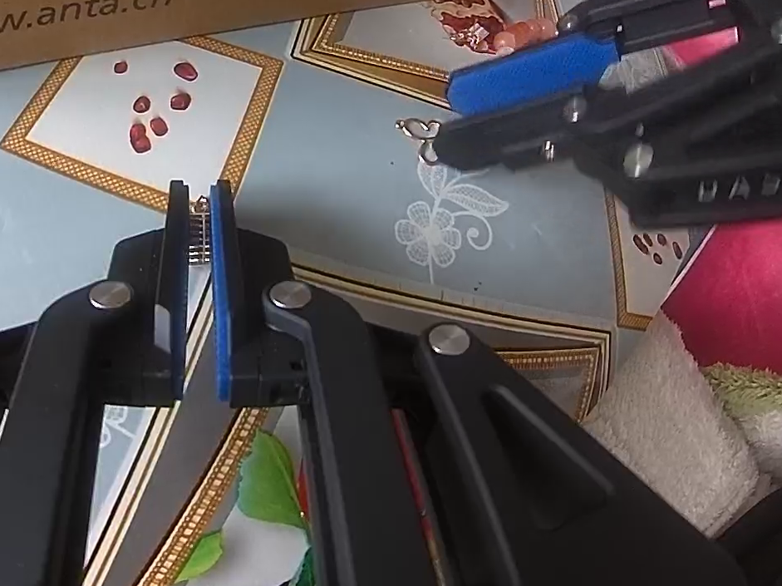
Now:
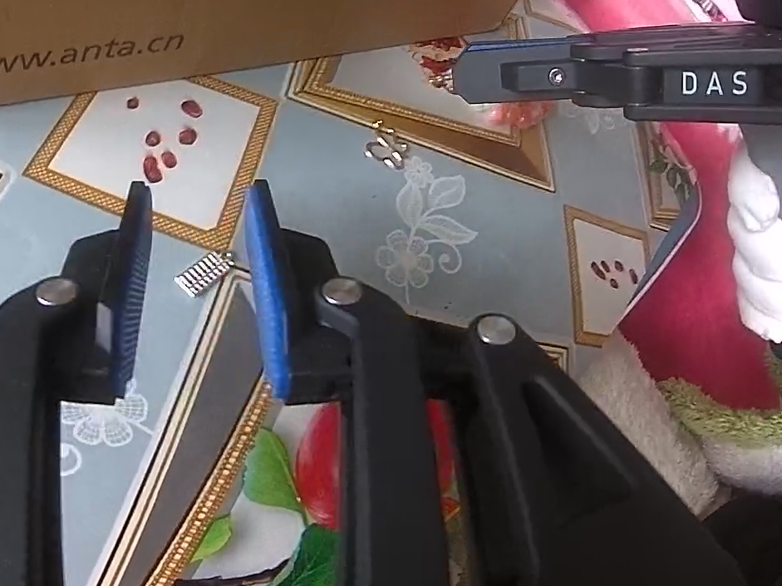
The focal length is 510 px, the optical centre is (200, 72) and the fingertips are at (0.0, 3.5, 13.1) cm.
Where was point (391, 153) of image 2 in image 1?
[411, 115]
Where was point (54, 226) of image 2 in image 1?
[29, 201]
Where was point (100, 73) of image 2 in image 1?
[83, 35]
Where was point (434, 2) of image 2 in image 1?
out of view
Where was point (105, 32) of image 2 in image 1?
out of view
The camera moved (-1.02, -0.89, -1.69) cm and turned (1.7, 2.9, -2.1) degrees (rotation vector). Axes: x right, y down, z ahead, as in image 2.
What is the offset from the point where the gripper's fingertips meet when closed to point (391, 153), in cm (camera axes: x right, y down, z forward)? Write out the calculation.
Same point in image 1: (411, 115)
Lens distortion: too large to triangulate
Depth by eye ≈ 18.4 cm
Right of the camera ≈ 7.3 cm
Down from the camera ≈ 3.1 cm
Offset = (right, down, depth) - fingertips = (7.3, 3.1, 18.4) - (0.0, 3.5, 13.1) = (7.3, -0.4, 5.3) cm
Between the fingers? no
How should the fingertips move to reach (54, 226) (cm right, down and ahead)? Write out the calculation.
Same point in image 1: (29, 201)
Lens distortion: small
With the camera's turn undone = (29, 201) rotated by (-1.7, -2.9, 2.1) degrees = (-7, 213)
Parallax in x = -7 - 54 = -61 px
Pixels from centre = -7 - 200 = -207 px
Depth = (focal length * move right - pixels from centre * move ahead) / parallax = (510 * (-1.02) - (-207) * (-1.69)) / (-61) = (-520.2 - 349.83) / (-61) = -870.03 / (-61) = 14.3 cm
Right of the camera ≈ -4.3 cm
Down from the camera ≈ 4.6 cm
Offset = (right, down, depth) - fingertips = (-4.3, 4.6, 14.3) - (0.0, 3.5, 13.1) = (-4.3, 1.1, 1.2) cm
Between the fingers? maybe
